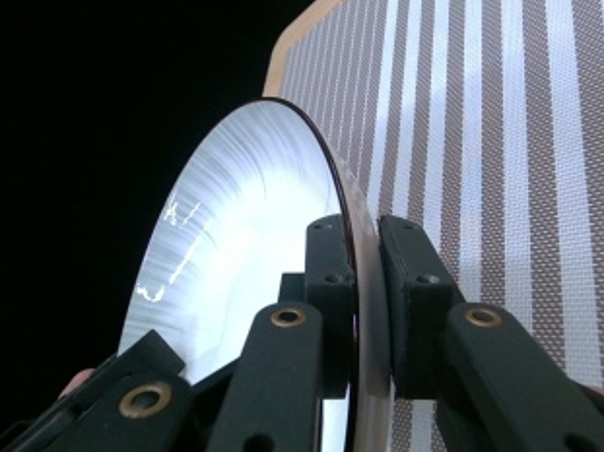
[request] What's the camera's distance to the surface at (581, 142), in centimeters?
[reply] 16.0
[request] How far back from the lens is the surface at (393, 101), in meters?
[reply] 0.268
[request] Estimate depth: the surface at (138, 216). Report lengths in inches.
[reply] 41.8
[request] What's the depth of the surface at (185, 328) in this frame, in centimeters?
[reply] 21.2
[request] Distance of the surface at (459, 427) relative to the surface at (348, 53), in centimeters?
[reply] 32.0
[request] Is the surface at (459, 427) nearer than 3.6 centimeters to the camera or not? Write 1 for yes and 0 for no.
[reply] 0
